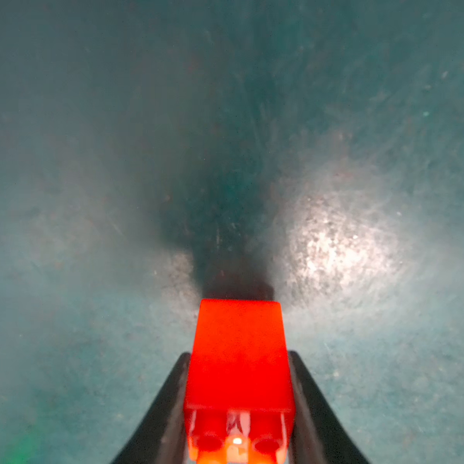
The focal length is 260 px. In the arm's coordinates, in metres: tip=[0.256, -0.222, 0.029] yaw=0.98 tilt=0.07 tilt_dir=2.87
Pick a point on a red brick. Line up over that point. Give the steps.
Red brick: pixel (238, 329)
Where the gripper would land: (239, 373)
Error right in the picture ≈ -0.001 m
Error up in the picture ≈ 0.015 m
Picture right, in the arm's axes = (cos(yaw), sin(yaw)) = (cos(0.98), sin(0.98)) = (0.557, 0.830)
Picture up, in the arm's axes = (-sin(yaw), cos(yaw)) = (-0.830, 0.557)
Move = error right · picture right + error up · picture up = -0.001 · (0.557, 0.830) + 0.015 · (-0.830, 0.557) = (-0.013, 0.008) m
Goal = tip + move = (0.256, -0.222) + (-0.013, 0.008) = (0.243, -0.214) m
Length of the move = √((-0.013)² + 0.008²) = 0.015 m
Lined up to begin with (within 0.02 m)? 0.015 < 0.02, so yes
